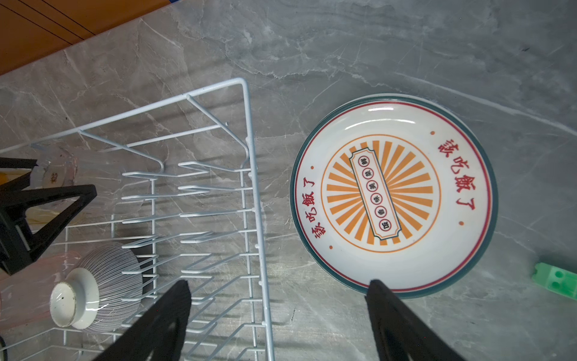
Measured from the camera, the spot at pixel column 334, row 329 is 236 millimetres away.
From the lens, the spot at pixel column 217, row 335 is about 277 millimetres away.
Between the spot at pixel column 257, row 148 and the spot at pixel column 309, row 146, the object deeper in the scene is the spot at pixel column 257, row 148.
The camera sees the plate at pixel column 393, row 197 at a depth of 206 millimetres.
